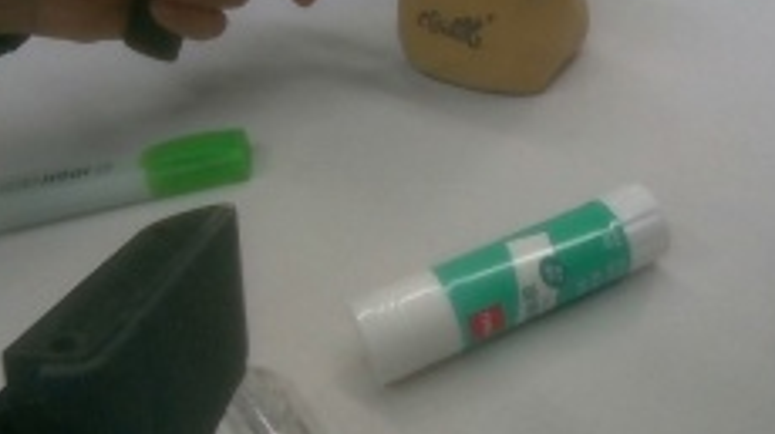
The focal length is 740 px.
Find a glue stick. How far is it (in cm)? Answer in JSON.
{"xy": [449, 307], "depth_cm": 20.2}
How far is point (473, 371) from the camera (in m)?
0.21
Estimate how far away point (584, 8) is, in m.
0.32
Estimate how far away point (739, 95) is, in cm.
29.7
